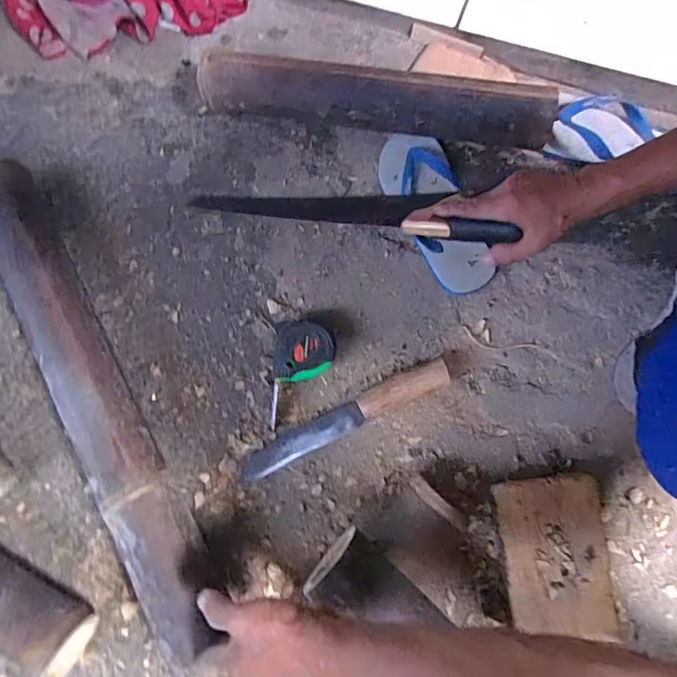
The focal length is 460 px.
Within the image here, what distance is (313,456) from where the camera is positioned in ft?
1.980

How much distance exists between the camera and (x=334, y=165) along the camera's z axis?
677mm

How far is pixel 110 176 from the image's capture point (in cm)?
69.2

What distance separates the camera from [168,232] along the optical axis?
0.672 meters

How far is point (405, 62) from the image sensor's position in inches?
27.18

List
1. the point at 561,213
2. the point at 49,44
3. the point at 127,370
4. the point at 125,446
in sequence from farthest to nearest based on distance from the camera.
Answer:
1. the point at 49,44
2. the point at 127,370
3. the point at 125,446
4. the point at 561,213

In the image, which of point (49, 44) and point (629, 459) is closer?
point (629, 459)

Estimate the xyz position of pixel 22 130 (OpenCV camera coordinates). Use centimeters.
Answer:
(-47.7, -31.7, 70.0)

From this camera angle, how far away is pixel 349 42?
27.36 inches

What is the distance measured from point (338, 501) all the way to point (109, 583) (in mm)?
288

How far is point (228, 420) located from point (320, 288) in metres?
0.214

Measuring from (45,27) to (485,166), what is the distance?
0.709m

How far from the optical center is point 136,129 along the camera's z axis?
70.8 centimetres

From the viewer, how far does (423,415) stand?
23.77 inches

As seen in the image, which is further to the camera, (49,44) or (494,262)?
(49,44)

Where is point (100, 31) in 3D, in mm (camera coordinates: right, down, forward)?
(-367, -478, 701)

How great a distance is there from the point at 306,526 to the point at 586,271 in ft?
1.636

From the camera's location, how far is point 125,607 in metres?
0.576

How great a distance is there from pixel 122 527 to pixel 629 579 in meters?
0.571

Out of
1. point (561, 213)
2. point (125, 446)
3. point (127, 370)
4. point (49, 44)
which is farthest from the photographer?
point (49, 44)

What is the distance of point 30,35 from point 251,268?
1.688 feet

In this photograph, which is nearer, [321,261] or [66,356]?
[66,356]

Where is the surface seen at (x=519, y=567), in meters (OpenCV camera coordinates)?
(0.200, 0.249, 0.517)
